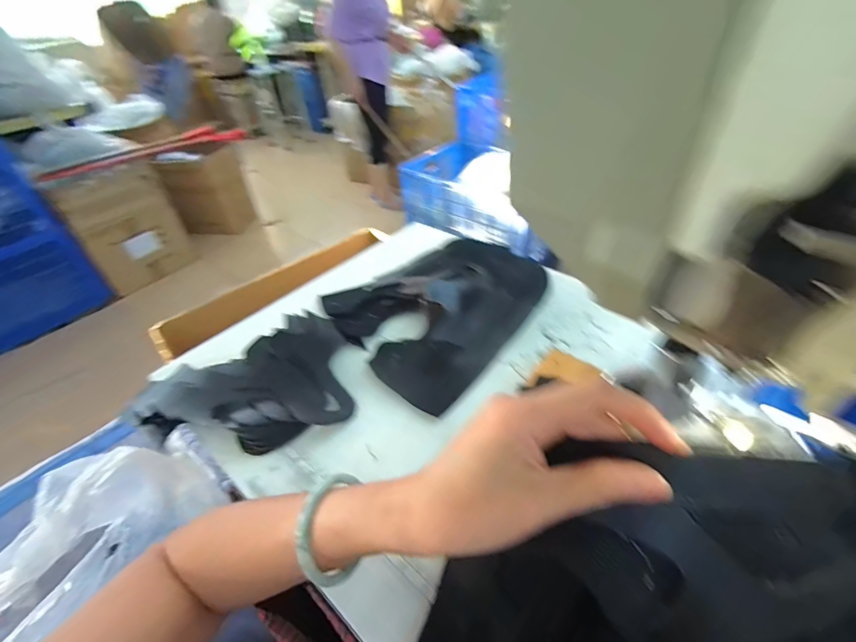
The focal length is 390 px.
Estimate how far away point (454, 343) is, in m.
0.578
